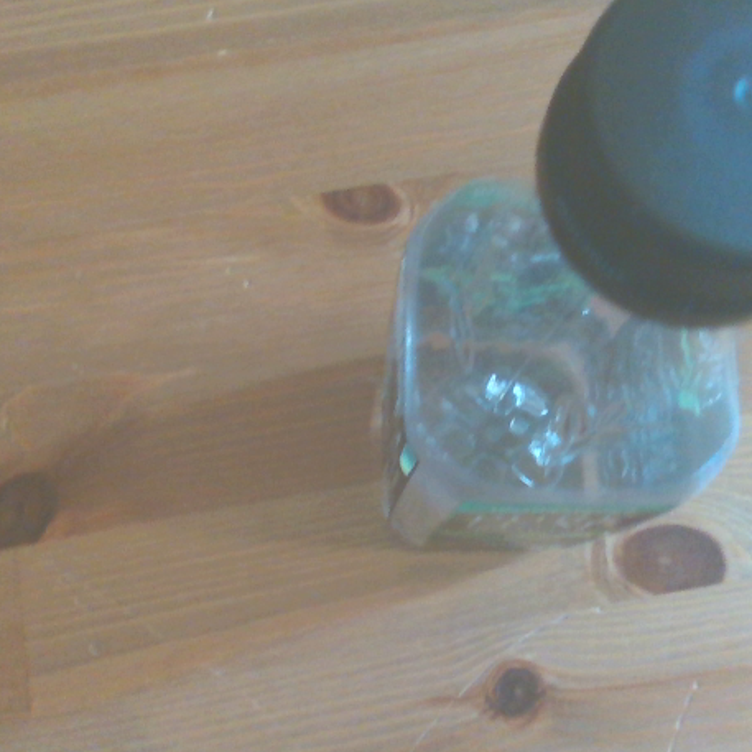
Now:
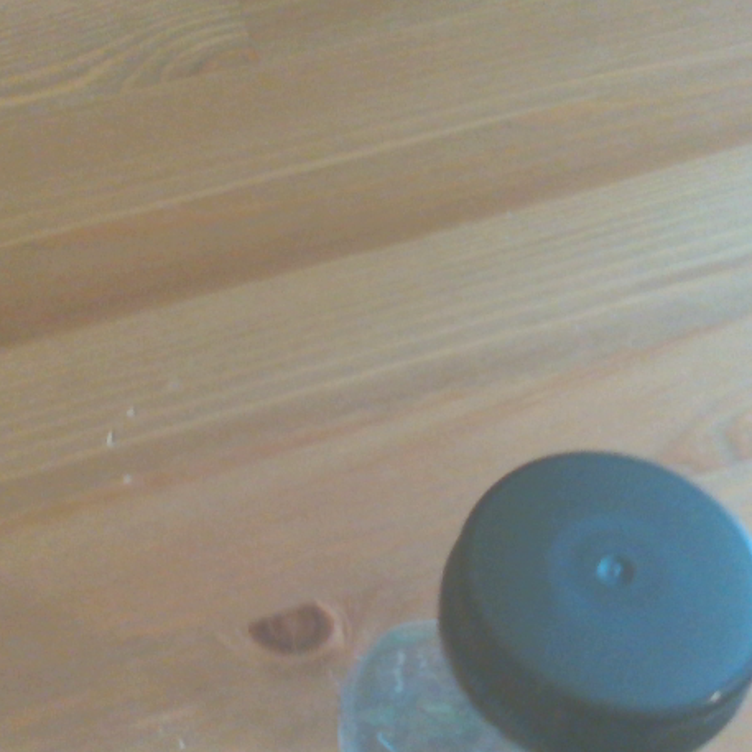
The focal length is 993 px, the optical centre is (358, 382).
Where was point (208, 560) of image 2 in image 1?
[289, 132]
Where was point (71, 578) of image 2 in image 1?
[160, 131]
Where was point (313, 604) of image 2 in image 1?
[384, 184]
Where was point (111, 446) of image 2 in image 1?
[209, 22]
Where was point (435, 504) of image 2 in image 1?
[516, 110]
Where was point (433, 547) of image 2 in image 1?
[508, 148]
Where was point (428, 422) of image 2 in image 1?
[520, 36]
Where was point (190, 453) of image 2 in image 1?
[283, 36]
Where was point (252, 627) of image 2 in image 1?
[324, 196]
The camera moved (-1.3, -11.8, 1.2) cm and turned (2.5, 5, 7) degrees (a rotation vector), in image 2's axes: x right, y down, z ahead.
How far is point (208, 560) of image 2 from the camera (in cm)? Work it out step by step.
Same point in image 1: (289, 132)
Lens distortion: small
Corrected for the turn = (289, 132) rotated by (-2.5, -5, -7) degrees = (175, 191)
Disparity in y = 191 - 560 = -369 px
Pixels from centre = 191 - 382 = -191 px
Depth = (focal length × move down - pixels from centre × move ahead) / disparity = (993 × (-11.8) - (-191) × 1.2) / (-369) = (-11717.4 - (-229.2)) / (-369) = -11488.2 / (-369) = 31.1 cm
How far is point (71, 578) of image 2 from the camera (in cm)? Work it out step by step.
Same point in image 1: (160, 131)
Lens distortion: small
Corrected for the turn = (160, 131) rotated by (-2.5, -5, -7) degrees = (43, 203)
Disparity in y = 203 - 578 = -375 px
Pixels from centre = 203 - 382 = -179 px
Depth = (focal length × move down - pixels from centre × move ahead) / disparity = (993 × (-11.8) - (-179) × 1.2) / (-375) = (-11717.4 - (-214.8)) / (-375) = -11502.6 / (-375) = 30.7 cm
